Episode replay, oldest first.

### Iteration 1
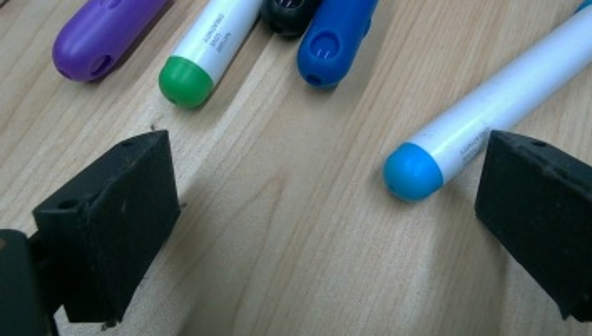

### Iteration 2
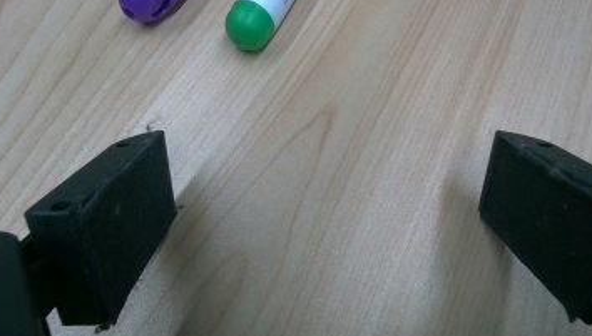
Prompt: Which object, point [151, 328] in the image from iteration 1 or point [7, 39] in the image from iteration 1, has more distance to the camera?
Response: point [7, 39] in the image from iteration 1

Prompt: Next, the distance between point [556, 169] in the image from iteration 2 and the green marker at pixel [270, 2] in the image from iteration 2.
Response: 8.9 cm

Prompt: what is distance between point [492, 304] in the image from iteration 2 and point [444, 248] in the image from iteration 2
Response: 1.7 cm

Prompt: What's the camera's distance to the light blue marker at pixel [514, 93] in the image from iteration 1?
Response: 9.7 cm

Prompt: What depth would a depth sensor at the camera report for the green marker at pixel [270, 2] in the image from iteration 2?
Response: 11.1 cm

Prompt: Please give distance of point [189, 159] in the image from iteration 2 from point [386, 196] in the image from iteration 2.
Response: 5.7 cm

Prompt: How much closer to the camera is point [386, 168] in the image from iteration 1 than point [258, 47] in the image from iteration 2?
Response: 2.0 cm

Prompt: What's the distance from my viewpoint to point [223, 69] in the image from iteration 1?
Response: 10.8 cm

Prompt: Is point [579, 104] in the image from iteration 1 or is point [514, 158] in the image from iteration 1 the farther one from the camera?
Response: point [579, 104] in the image from iteration 1

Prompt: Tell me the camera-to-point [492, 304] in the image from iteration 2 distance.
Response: 8.9 cm

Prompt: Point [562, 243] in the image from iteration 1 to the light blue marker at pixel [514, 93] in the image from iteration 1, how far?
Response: 4.8 cm

